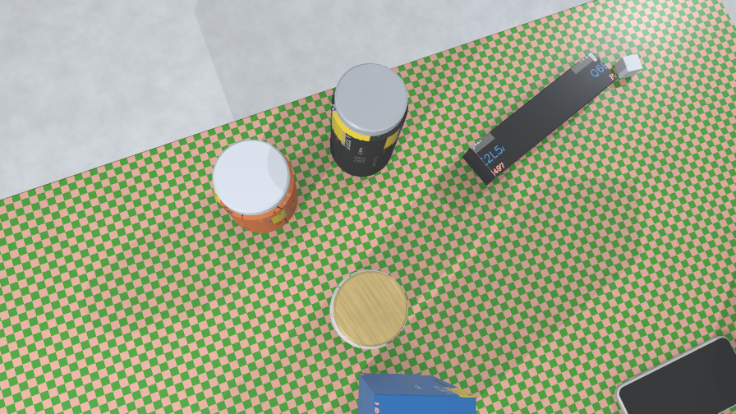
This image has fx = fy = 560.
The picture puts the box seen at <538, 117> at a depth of 63.7 cm.
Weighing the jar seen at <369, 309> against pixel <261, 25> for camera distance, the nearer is the jar seen at <369, 309>.
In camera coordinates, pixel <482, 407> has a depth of 60.5 cm.
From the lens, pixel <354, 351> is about 60.7 cm away.
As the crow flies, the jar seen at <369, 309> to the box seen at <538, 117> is 31.1 cm.
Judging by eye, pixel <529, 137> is 63.2 cm from the camera.
